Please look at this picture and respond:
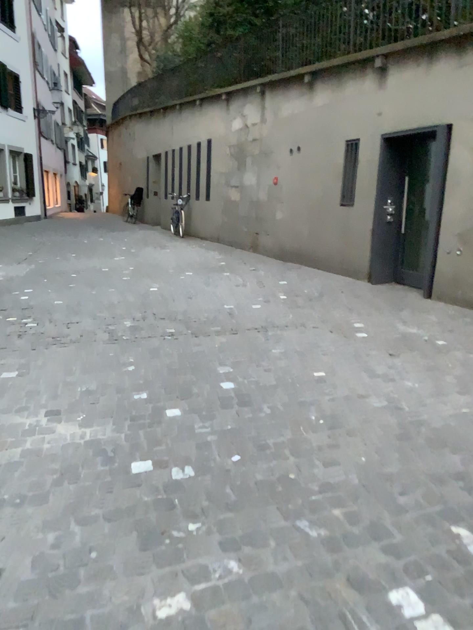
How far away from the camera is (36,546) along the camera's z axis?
6.38 feet

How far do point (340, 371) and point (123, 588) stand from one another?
2378mm

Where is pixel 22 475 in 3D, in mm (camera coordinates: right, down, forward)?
(-1008, 789, 2459)

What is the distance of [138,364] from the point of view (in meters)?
3.96

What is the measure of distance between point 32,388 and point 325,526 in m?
2.29

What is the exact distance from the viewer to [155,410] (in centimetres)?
314

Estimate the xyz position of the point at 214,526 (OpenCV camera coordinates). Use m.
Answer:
(-0.08, 0.86, 2.04)

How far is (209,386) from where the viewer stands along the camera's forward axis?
3.51m

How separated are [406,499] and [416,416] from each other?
2.97 feet

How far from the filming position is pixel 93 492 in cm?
230

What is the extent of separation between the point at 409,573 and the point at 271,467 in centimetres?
84

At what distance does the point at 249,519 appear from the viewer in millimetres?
2082

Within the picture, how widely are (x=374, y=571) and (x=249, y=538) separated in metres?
0.46

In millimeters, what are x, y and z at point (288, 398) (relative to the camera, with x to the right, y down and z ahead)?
(334, 574, 3293)

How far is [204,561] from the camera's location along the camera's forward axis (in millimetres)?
1845

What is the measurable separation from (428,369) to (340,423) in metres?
1.19

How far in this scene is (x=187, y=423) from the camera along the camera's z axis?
9.75 ft

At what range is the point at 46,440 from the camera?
2791mm
